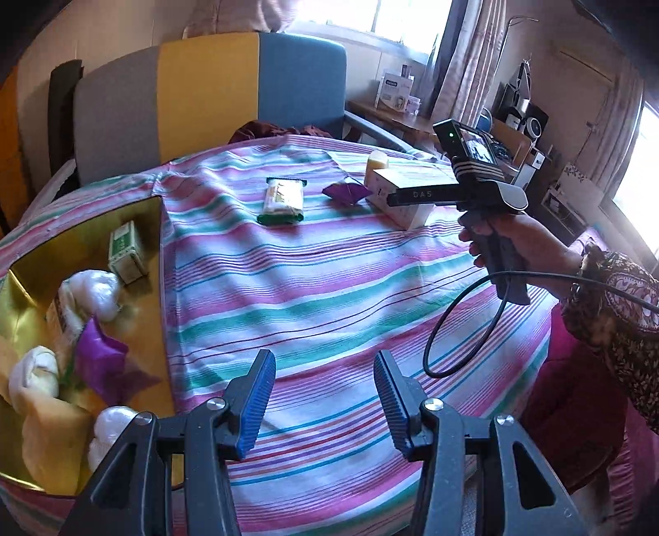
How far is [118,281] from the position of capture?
16.8 centimetres

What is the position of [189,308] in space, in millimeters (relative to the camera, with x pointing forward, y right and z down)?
(203, -120, 18)

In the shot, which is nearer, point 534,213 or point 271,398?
point 271,398

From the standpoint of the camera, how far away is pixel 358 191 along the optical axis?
35.2 centimetres

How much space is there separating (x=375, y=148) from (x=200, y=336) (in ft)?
1.99

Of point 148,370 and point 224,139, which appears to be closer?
point 148,370

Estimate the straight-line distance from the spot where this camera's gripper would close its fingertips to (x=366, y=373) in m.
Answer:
0.08

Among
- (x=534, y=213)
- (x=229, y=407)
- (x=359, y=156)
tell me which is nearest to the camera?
(x=229, y=407)

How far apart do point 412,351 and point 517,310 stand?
0.641 feet

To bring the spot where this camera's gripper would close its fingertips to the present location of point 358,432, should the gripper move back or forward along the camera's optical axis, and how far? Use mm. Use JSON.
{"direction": "forward", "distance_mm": 27}

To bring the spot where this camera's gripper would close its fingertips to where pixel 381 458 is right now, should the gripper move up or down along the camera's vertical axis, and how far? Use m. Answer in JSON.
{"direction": "down", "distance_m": 0.086}

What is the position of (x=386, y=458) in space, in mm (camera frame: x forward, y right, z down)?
(147, 44, 121)

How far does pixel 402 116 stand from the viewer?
40.72 inches

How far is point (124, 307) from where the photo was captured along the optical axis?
0.613 ft

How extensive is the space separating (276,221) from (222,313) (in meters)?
0.14

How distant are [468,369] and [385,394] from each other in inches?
6.39

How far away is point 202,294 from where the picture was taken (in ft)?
0.70

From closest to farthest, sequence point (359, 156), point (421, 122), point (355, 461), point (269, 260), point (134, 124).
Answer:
1. point (355, 461)
2. point (269, 260)
3. point (359, 156)
4. point (134, 124)
5. point (421, 122)

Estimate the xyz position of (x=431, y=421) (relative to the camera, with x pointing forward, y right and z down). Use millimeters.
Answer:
(70, 35, 44)

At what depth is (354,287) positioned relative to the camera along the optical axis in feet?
0.82

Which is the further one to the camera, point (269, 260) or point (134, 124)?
point (134, 124)

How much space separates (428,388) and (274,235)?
223 mm

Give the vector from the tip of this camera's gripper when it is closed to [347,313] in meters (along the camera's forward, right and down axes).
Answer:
(0.096, 0.021, -0.012)

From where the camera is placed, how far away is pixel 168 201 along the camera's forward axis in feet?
1.00

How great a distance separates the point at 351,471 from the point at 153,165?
3.368ft

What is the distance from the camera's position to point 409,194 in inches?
10.40

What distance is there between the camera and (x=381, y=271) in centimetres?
27.4
